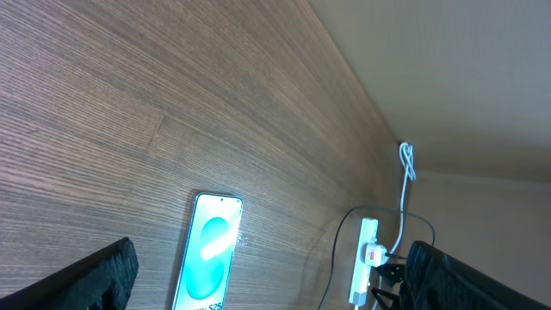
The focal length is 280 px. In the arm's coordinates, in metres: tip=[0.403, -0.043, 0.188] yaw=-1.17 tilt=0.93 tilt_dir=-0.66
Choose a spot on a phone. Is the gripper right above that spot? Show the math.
Phone: pixel (201, 285)
Where the gripper would land: (86, 186)
Offset right in the picture ~ 0.109 m
Offset up in the picture ~ -0.125 m
Picture right, in the arm's axes = (cos(yaw), sin(yaw)) = (cos(-1.17), sin(-1.17)) = (0.390, -0.921)
Picture up, in the arm's axes = (-sin(yaw), cos(yaw)) = (0.921, 0.390)
Move = offset right * picture right + offset up * picture up = 0.109 * (0.390, -0.921) + (-0.125) * (0.921, 0.390) = (-0.073, -0.149) m
Goal = tip + move = (0.403, -0.043) + (-0.073, -0.149) = (0.330, -0.192) m
Distance to move = sqrt((-0.073)**2 + (-0.149)**2) = 0.166 m
Lined up (within 0.02 m)? 0.166 >= 0.02, so no
